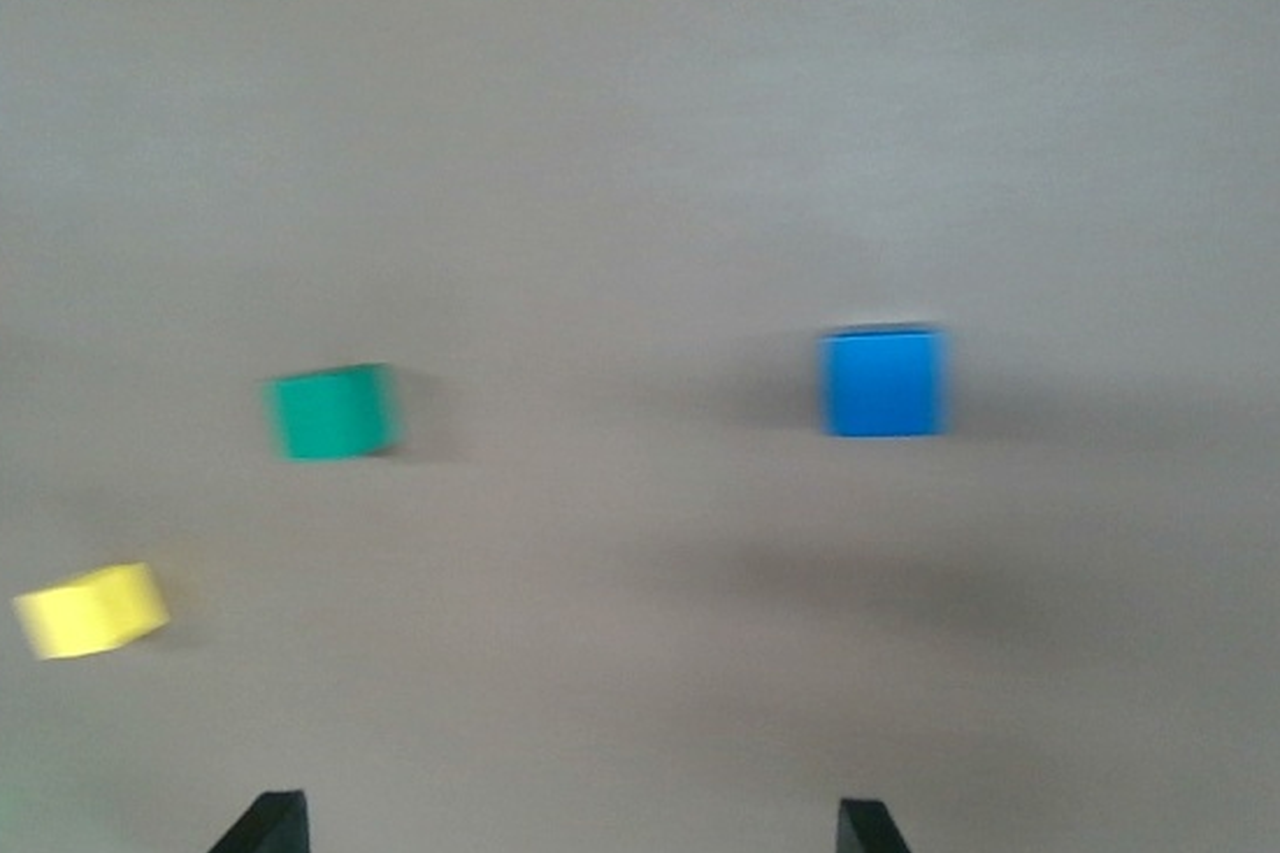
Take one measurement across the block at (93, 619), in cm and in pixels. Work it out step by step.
Actual span ≈ 5.2 cm
Edge pixels: (80, 578), (103, 648)
Apparent span = √((103 - 80)² + (648 - 578)²) = 74 px
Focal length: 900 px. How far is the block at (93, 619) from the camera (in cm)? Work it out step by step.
Depth = focal length × actual span / apparent span = 900 × 5.2 / 74 = 63.2 cm
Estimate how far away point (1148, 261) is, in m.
0.420
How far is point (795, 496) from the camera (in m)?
0.498
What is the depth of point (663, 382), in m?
0.503
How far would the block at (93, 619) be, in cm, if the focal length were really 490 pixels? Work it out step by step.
Depth = focal length × actual span / apparent span = 490 × 5.2 / 74 = 34.4 cm
